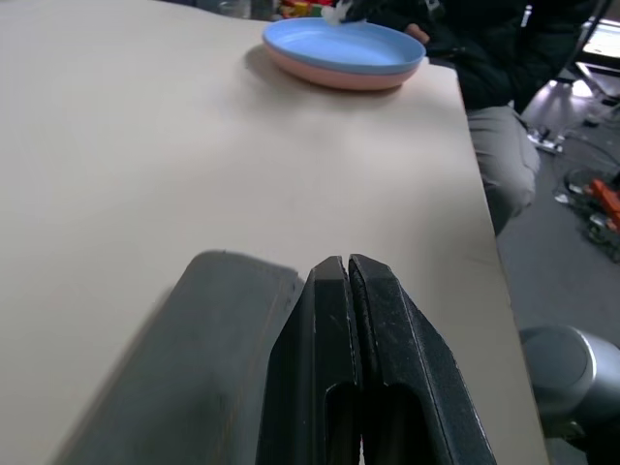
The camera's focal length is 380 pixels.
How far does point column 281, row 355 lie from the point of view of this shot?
Seen from the camera, point column 281, row 355 lies at a depth of 2.5 in.
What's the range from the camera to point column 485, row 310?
Relative to the camera, point column 485, row 310 sits at a depth of 8.3 in.
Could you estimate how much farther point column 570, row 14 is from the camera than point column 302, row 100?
From the camera, point column 570, row 14 is more distant than point column 302, row 100 by 19.6 in.
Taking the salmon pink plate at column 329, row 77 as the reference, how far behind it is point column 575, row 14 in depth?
The offset in depth of point column 575, row 14 relative to the salmon pink plate at column 329, row 77 is 19.2 in.
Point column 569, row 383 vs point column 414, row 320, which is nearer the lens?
Of point column 569, row 383 and point column 414, row 320, the one in front from the camera's view is point column 414, row 320.
